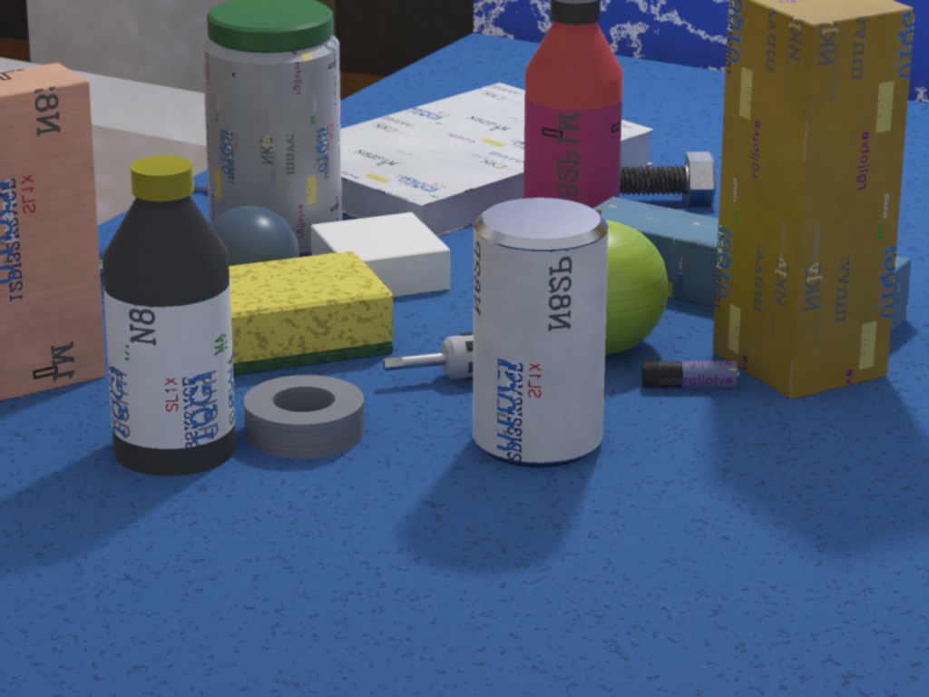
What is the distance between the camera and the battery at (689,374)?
approx. 1.35 meters

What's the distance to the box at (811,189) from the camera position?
approx. 1.30 meters

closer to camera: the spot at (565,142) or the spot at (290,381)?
the spot at (290,381)

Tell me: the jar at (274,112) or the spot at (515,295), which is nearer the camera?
the spot at (515,295)

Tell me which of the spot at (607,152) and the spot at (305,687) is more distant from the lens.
the spot at (607,152)

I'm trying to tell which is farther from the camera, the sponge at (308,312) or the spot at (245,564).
the sponge at (308,312)

